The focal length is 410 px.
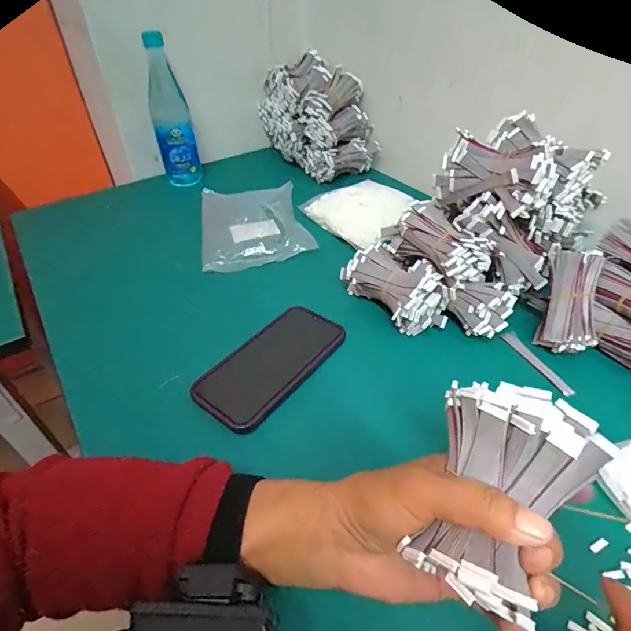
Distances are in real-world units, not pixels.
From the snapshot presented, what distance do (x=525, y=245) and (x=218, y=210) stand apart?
1.384 feet

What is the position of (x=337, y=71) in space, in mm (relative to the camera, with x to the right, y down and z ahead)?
(39, -434, 724)

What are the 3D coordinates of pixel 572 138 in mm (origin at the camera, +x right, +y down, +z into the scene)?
(477, -329, 754)

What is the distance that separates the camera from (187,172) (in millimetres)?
742

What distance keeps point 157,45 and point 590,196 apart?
2.088 feet

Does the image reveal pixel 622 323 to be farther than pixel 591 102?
No

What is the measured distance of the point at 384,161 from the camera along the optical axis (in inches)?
29.21

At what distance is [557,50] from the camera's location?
683 mm

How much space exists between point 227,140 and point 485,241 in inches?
24.69

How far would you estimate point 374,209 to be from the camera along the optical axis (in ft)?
1.92

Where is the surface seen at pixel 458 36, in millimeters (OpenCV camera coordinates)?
(218, -427, 622)

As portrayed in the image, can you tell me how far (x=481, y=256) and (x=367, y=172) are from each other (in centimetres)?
41.8

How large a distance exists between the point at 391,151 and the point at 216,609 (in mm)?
706

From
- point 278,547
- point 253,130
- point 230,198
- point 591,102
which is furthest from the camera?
point 253,130

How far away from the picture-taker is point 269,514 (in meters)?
0.23

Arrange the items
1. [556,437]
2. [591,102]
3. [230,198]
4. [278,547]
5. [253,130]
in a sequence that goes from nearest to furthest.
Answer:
[556,437]
[278,547]
[230,198]
[591,102]
[253,130]

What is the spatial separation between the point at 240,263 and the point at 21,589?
0.40 m

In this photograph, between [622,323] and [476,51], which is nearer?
[622,323]

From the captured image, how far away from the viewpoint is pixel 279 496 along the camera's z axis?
0.767ft

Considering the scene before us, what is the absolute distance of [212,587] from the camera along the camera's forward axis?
0.667ft

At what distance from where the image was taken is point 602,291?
40.9 centimetres

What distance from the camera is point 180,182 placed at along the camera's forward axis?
2.509 ft
